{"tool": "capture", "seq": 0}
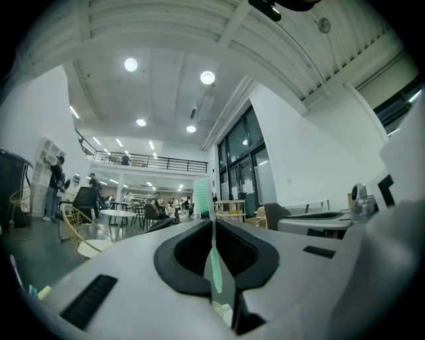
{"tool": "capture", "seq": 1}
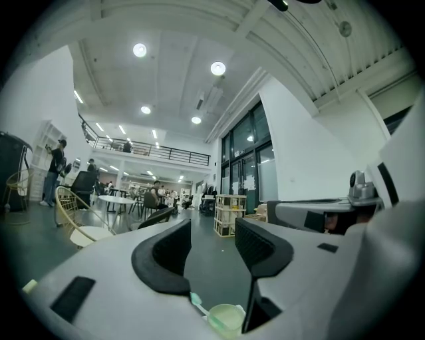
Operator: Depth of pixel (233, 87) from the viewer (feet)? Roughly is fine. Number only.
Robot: 12
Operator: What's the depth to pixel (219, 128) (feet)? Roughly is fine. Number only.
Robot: 18
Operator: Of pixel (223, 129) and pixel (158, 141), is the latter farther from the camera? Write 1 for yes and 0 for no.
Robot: 1
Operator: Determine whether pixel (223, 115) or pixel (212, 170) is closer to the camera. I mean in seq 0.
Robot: pixel (223, 115)
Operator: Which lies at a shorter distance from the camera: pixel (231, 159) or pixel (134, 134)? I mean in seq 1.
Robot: pixel (231, 159)
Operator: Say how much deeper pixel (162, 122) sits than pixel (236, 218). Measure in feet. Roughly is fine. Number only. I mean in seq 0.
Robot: 10
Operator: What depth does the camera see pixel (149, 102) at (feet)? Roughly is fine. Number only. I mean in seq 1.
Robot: 14
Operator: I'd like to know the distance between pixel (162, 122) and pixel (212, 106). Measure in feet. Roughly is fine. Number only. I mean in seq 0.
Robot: 10
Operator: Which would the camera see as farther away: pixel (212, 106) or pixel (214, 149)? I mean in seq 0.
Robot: pixel (214, 149)
